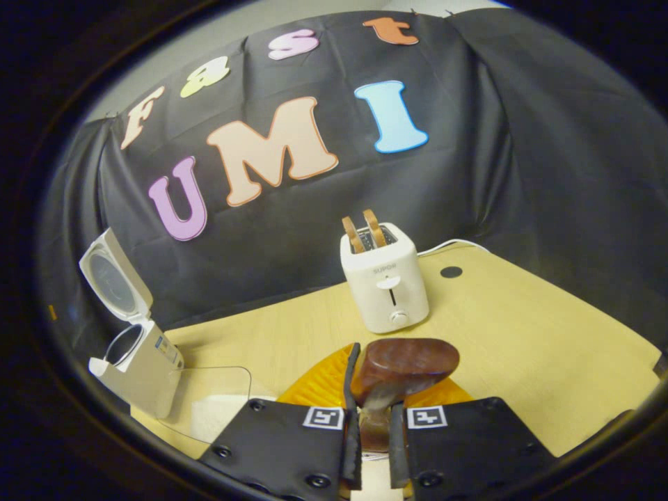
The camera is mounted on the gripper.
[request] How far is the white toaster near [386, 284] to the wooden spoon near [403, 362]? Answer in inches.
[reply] Around 10.1 inches, point to point.
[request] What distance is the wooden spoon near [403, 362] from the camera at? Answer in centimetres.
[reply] About 6.2 centimetres from the camera.
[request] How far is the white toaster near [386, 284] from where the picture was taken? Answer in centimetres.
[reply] Roughly 31.3 centimetres from the viewpoint.
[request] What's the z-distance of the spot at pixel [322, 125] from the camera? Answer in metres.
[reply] I'd estimate 0.580 metres.
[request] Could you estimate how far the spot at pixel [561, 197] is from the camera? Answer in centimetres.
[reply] 42.7 centimetres.
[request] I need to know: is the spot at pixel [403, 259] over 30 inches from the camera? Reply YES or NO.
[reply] NO
